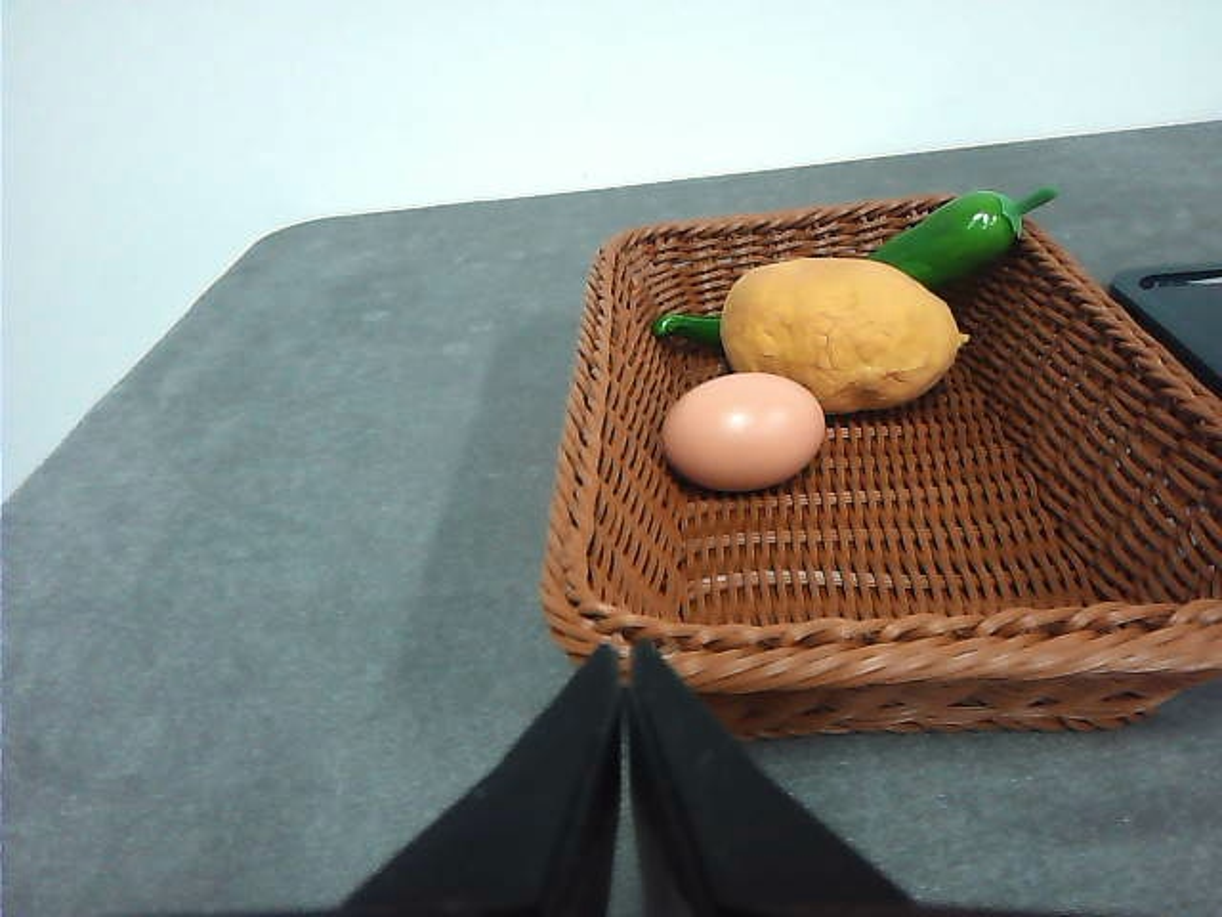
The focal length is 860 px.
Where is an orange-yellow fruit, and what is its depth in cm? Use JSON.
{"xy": [841, 331], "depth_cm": 32.8}
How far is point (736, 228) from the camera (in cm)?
43.0
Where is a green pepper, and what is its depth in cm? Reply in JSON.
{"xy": [955, 234], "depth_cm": 37.1}
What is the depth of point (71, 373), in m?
0.761
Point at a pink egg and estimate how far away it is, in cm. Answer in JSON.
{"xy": [745, 430], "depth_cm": 30.4}
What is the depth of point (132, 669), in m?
0.300
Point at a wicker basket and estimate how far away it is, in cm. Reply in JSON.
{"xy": [841, 660], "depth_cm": 19.2}
